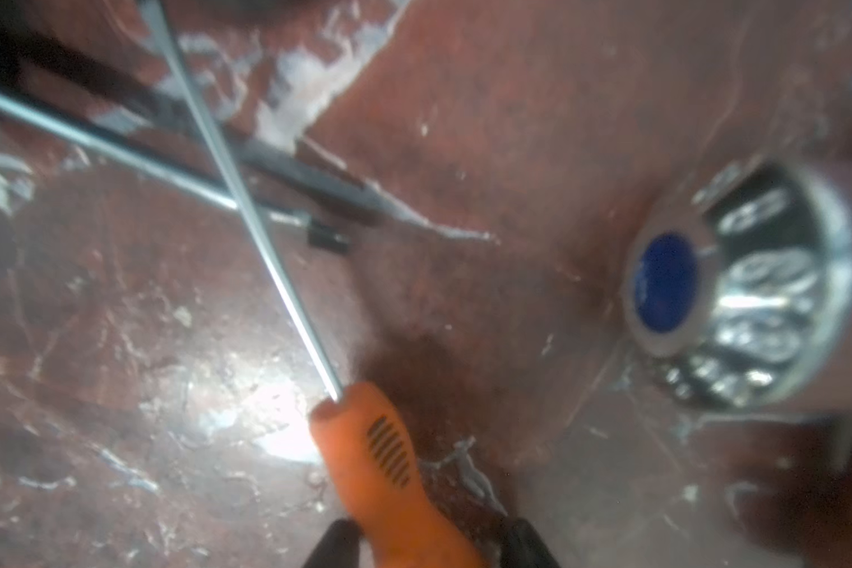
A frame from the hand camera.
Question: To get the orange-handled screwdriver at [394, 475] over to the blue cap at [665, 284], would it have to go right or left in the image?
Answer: right

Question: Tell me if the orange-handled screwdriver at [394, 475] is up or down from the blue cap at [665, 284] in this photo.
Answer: down

